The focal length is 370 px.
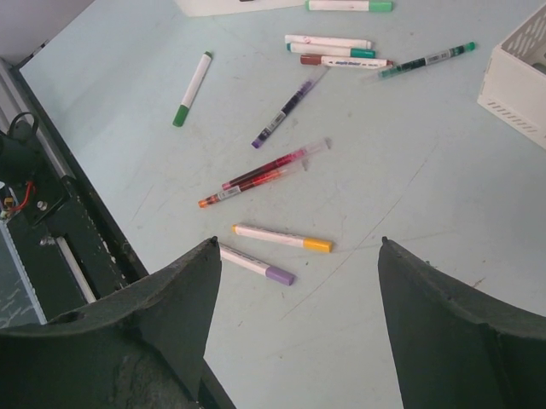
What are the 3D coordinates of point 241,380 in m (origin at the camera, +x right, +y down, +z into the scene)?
(-0.034, 0.189, 0.398)

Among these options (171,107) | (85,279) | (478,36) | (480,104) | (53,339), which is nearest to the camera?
(53,339)

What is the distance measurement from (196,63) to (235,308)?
1.206 ft

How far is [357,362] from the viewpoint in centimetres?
36.2

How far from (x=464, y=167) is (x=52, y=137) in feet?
2.053

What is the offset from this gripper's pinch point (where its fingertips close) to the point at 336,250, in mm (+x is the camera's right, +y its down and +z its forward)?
(60, 34, 256)

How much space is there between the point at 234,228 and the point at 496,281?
0.288m

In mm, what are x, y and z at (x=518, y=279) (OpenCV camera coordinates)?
(236, 73, 334)

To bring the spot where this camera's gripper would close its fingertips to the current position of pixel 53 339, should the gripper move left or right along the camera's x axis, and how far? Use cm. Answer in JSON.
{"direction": "left", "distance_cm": 4.0}

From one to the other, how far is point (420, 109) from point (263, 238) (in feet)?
0.786

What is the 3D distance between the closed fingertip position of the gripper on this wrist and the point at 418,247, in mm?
269

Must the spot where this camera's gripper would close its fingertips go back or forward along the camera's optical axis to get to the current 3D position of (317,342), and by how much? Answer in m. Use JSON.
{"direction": "forward", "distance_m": 0.232}

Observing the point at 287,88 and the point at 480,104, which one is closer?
the point at 480,104

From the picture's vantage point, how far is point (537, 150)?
0.363 meters

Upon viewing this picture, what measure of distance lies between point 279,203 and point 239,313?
135mm

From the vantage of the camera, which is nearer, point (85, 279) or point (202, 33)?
point (85, 279)

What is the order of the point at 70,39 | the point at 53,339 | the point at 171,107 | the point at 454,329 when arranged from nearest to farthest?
the point at 53,339 → the point at 454,329 → the point at 171,107 → the point at 70,39

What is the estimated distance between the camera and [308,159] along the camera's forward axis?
0.451m

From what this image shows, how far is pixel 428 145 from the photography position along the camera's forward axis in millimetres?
405

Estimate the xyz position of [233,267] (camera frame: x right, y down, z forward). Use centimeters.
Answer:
(-4.6, 7.4, 44.1)

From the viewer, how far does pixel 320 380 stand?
37.0cm

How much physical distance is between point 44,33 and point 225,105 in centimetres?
49.0

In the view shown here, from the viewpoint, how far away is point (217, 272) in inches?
5.74

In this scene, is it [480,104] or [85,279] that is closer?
[480,104]

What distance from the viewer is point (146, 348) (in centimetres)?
8.0

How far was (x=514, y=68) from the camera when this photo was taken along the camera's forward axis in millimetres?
316

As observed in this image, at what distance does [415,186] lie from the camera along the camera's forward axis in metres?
0.396
